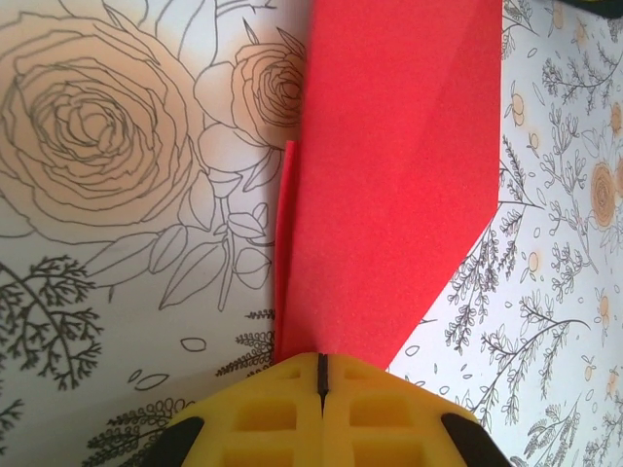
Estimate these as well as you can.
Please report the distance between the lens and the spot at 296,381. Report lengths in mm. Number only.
76

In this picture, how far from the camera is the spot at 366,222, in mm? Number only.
107

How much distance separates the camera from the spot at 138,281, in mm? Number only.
73

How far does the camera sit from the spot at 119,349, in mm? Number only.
71

